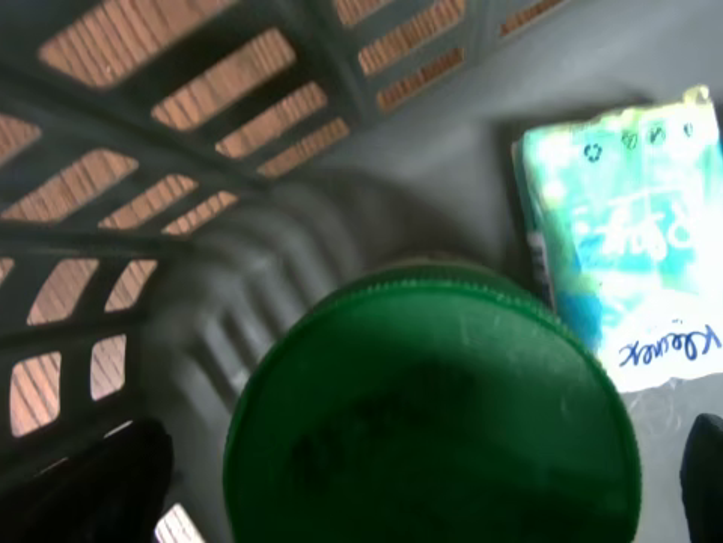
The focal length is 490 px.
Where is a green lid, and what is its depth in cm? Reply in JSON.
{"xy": [431, 427], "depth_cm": 7.6}
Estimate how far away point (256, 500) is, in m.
0.08
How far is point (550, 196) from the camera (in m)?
0.13
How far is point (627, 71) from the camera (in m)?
0.15
